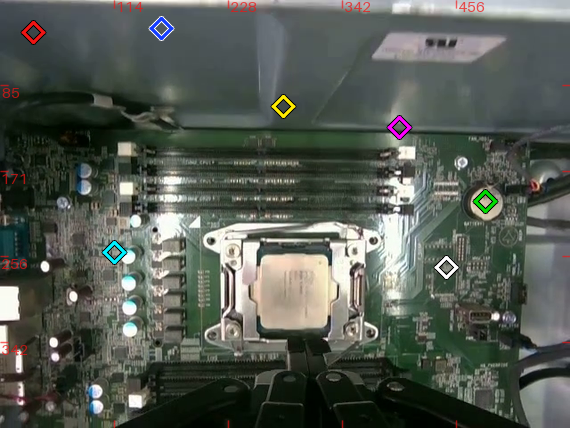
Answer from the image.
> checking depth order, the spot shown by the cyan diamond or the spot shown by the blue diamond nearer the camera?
The spot shown by the blue diamond.
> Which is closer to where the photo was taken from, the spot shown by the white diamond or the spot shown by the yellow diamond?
The spot shown by the yellow diamond.
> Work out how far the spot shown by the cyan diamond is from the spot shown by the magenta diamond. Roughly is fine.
18 cm.
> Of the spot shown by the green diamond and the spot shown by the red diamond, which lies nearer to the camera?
The spot shown by the red diamond.
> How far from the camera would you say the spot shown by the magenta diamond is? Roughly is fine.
20 cm.
